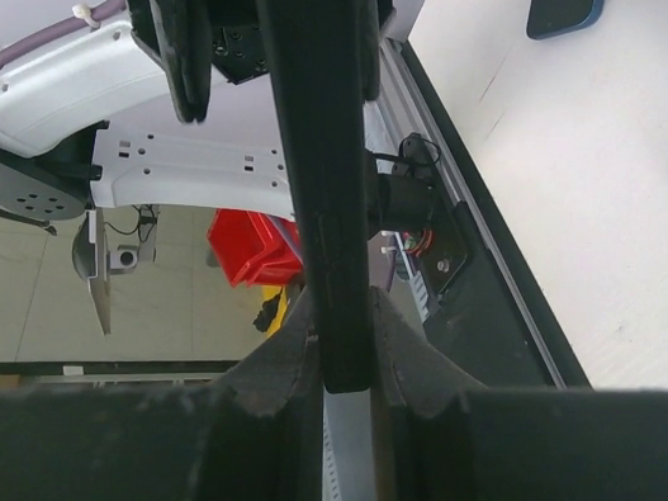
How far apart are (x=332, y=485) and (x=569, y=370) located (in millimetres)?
519

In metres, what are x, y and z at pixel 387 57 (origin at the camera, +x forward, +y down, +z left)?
(0.692, -0.274, -0.076)

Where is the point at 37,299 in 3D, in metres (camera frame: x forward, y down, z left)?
(2.709, 0.264, 1.588)

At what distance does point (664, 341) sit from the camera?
29.1 cm

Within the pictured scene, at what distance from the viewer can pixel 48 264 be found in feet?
9.30

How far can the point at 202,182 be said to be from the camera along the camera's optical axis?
431 millimetres

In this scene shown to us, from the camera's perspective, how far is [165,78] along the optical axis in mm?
299

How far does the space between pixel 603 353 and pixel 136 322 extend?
113.49 inches

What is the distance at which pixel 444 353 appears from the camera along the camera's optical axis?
0.50 m

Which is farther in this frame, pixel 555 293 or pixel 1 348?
pixel 1 348

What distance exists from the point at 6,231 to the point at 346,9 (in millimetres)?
3322

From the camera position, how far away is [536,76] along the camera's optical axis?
40.9 cm

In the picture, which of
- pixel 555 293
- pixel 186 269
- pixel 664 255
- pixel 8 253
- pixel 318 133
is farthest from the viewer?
pixel 186 269

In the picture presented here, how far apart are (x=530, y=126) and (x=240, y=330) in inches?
113.98

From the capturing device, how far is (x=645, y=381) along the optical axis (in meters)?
0.30

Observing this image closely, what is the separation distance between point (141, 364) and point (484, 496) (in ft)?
9.81

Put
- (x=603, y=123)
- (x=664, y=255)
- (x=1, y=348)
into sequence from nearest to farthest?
(x=664, y=255), (x=603, y=123), (x=1, y=348)

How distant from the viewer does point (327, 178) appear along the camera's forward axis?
7.9 cm

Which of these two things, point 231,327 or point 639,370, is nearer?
point 639,370

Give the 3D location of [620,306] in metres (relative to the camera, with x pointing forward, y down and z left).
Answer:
(0.321, 0.037, -0.191)

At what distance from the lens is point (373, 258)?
2.169 feet
